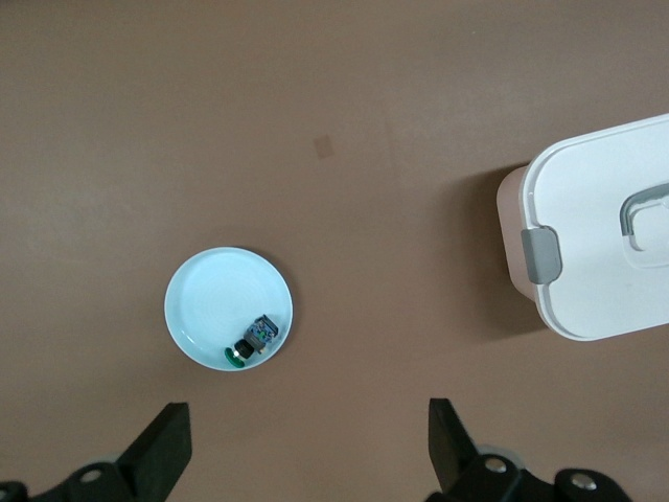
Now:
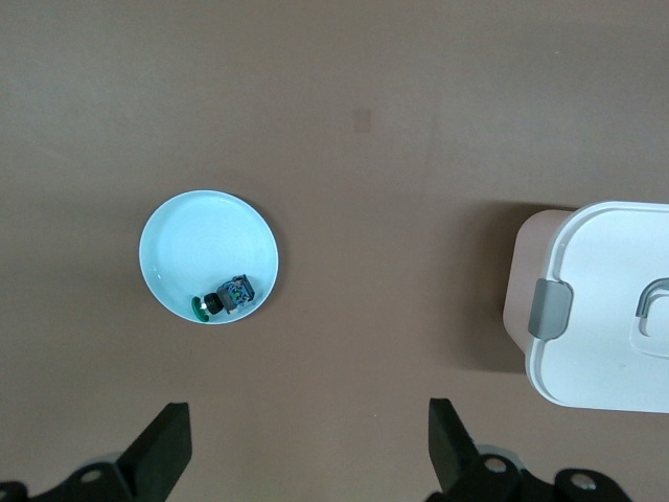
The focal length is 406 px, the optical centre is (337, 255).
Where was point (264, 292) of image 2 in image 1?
[286, 324]
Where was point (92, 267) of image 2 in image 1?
[130, 349]
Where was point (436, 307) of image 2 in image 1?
[447, 290]
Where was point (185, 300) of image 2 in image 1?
[218, 353]
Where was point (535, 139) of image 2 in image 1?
[482, 111]
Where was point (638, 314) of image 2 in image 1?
[624, 233]
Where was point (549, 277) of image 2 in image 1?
[529, 226]
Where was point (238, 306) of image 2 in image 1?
[267, 344]
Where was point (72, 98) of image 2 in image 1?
[75, 209]
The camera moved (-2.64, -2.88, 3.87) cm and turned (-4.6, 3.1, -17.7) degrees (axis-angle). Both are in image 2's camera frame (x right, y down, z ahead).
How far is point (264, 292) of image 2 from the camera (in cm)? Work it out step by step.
Match in image 1: (286, 324)
Lens distortion: small
With the camera's turn undone = (286, 324) rotated by (4.6, -3.1, 17.7) degrees = (251, 270)
Parallax in y = 270 - 292 = -22 px
Pixels from centre = 270 - 255 = 15 px
Depth = (focal length * move down - pixels from centre * move ahead) / parallax = (406 * (-2.88) - 15 * 3.87) / (-22) = (-1169.28 - 58.05) / (-22) = -1227.33 / (-22) = 55.8 cm
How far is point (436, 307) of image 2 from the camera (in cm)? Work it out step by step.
Match in image 1: (447, 290)
Lens distortion: small
With the camera's turn undone = (447, 290) rotated by (4.6, -3.1, 17.7) degrees = (413, 285)
Parallax in x = 413 - 436 = -23 px
Pixels from centre = 413 - 337 = 76 px
Depth = (focal length * move right - pixels from centre * move ahead) / parallax = (406 * (-2.64) - 76 * 3.87) / (-23) = (-1071.84 - 294.12) / (-23) = -1365.96 / (-23) = 59.4 cm
